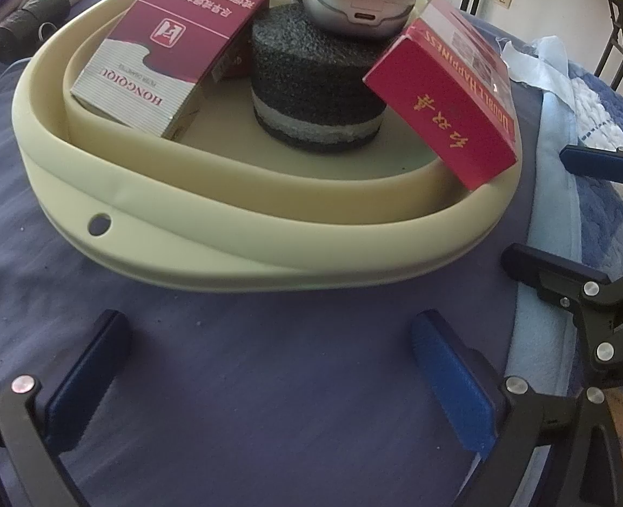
distance from camera to pixel (x=415, y=423) (mm) = 102
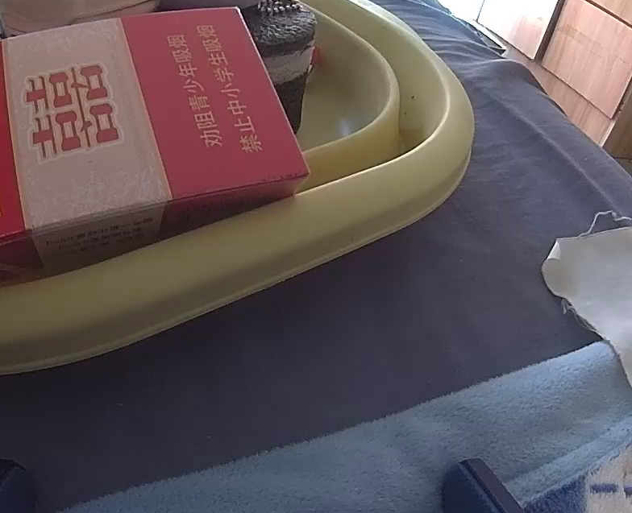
distance from camera to pixel (x=68, y=299) (mm) = 96
